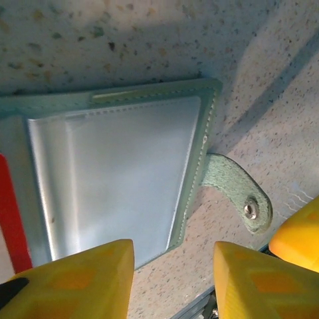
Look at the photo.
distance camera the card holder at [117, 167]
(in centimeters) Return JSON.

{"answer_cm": 9.3}

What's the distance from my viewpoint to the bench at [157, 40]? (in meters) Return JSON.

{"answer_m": 0.085}

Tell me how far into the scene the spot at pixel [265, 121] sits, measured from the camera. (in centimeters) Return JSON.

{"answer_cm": 16.2}

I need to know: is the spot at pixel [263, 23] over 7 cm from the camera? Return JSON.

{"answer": true}

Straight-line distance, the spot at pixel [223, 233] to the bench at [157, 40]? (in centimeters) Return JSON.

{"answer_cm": 18.2}

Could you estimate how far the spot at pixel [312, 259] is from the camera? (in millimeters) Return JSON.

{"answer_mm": 99}

